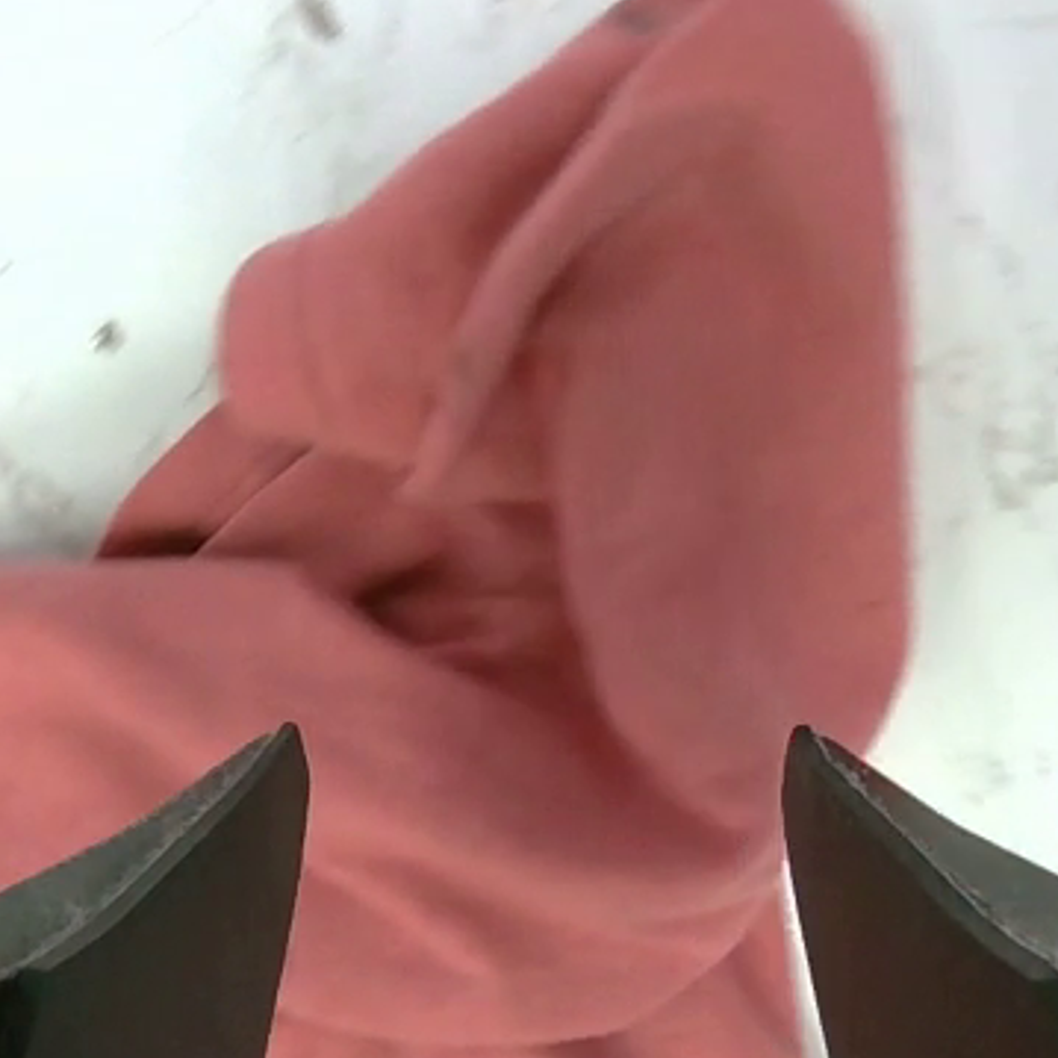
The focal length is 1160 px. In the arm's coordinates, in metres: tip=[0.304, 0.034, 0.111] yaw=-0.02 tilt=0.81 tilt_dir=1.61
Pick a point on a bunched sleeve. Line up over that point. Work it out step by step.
Bunched sleeve: pixel (561, 399)
Going straight down, the gripper lands at: (560, 703)
Offset right in the picture ≈ 0.002 m
Offset up in the picture ≈ 0.051 m
Picture right, in the arm's axes = (cos(yaw), sin(yaw)) = (cos(-0.02), sin(-0.02)) = (1.000, -0.020)
Picture up, in the arm's axes = (-sin(yaw), cos(yaw)) = (0.020, 1.000)
Move = offset right × picture right + offset up × picture up = 0.002 × (1.000, -0.020) + 0.051 × (0.020, 1.000) = (0.003, 0.051) m
New position = tip + move = (0.304, 0.034) + (0.003, 0.051) = (0.307, 0.085) m
Length of the move = √(0.003² + 0.051²) = 0.051 m
Already lined up (within 0.02 m)? 0.051 ≥ 0.02, so no
